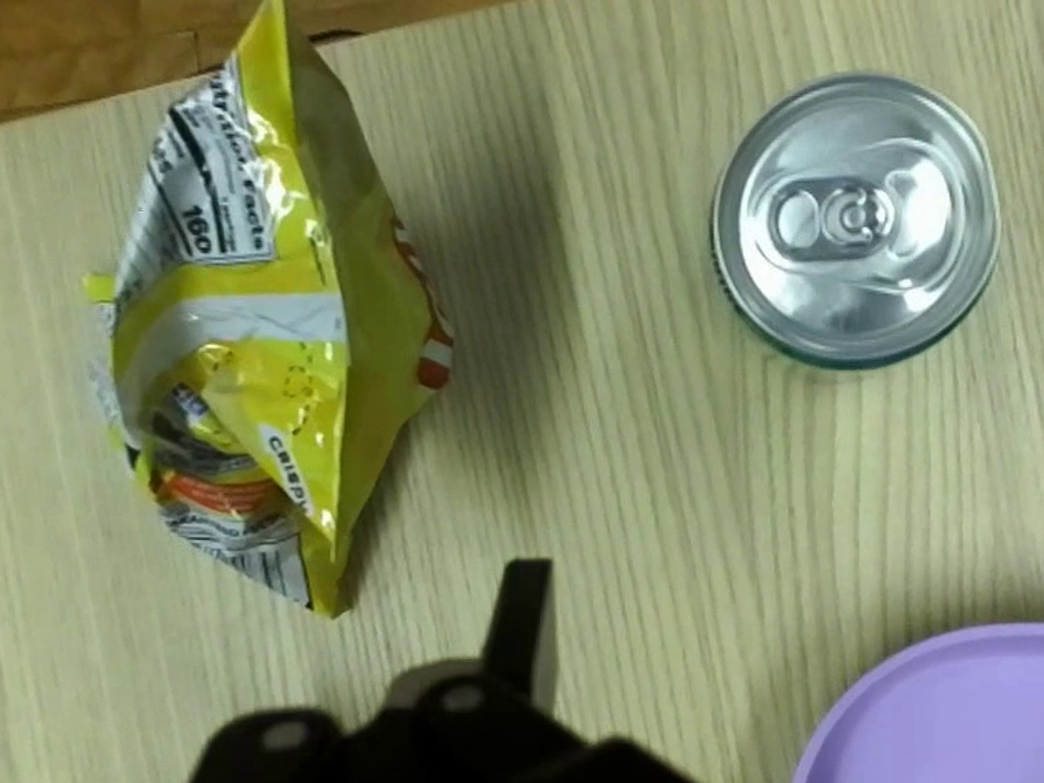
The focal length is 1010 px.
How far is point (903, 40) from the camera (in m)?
0.289
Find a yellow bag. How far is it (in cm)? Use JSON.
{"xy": [258, 339], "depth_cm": 24.2}
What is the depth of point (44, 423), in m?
0.329
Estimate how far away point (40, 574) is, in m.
0.331
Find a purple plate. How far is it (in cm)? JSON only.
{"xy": [985, 727], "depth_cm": 29.5}
